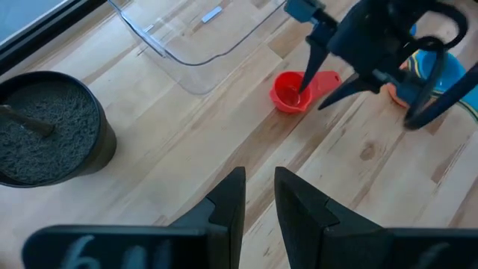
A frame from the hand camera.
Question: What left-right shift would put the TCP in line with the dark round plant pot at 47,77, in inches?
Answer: left 8.5 inches

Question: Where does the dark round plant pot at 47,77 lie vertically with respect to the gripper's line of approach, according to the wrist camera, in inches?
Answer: up 1.1 inches

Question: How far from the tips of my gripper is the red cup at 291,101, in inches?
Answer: 11.2 inches

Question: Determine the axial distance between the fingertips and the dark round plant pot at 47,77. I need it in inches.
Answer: 6.4 inches

